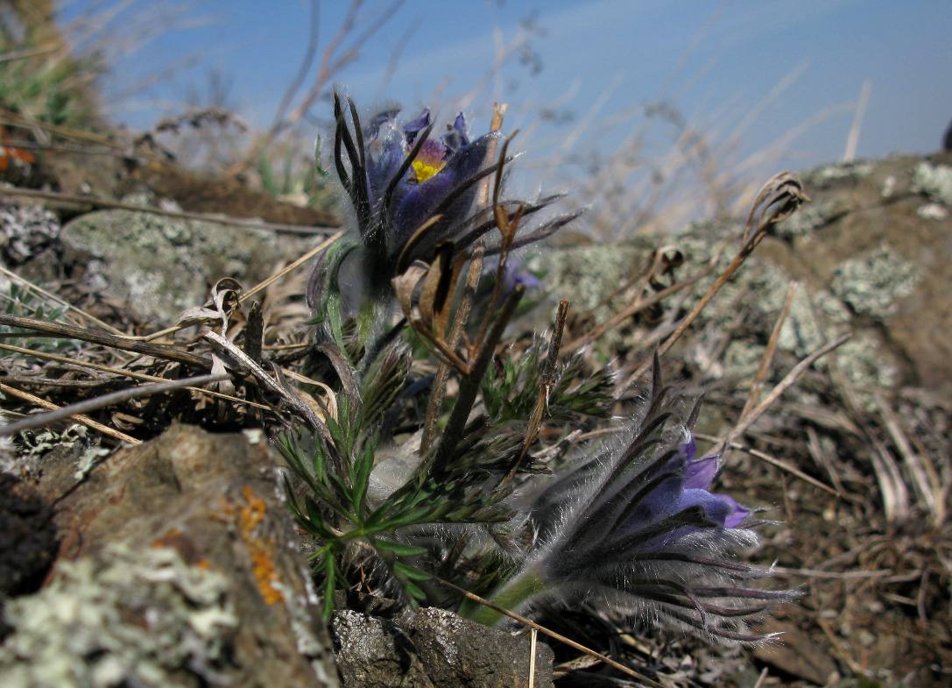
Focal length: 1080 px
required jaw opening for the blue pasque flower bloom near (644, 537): 46 mm
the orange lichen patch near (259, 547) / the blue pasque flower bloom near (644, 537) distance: 81 mm
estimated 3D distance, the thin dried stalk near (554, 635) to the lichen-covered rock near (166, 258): 191 mm
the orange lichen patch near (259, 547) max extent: 20 mm
